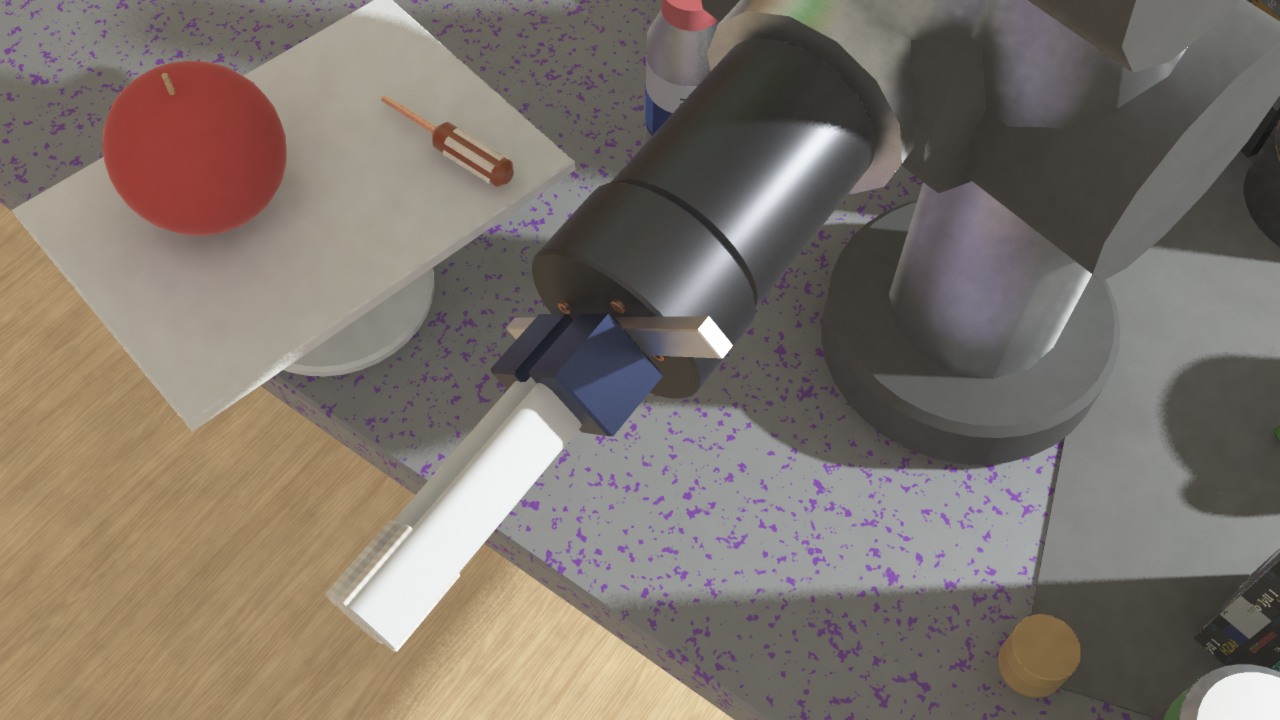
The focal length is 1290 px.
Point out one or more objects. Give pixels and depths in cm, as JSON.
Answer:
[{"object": "cylinder", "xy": [1039, 655], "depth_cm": 53.8}]

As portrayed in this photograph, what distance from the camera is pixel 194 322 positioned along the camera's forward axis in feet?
1.801

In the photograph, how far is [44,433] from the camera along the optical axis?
5.308 ft

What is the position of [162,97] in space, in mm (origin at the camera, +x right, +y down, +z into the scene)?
(-194, -107, 523)

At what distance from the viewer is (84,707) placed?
4.720 ft

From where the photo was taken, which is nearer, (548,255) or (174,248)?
(548,255)

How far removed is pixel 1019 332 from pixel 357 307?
0.288 m

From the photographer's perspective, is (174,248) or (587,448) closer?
(174,248)

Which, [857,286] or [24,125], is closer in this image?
[857,286]

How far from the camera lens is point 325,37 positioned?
63.7 centimetres

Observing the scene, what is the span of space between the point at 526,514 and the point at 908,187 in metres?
0.279

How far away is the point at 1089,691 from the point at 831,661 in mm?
111

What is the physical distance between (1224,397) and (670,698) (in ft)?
3.046

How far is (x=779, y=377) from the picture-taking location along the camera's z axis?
63.8 cm

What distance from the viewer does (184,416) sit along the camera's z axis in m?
0.525

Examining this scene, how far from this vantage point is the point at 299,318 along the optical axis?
550 mm

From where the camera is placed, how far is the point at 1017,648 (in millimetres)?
539

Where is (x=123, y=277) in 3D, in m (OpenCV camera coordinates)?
(-0.225, -0.036, 0.561)
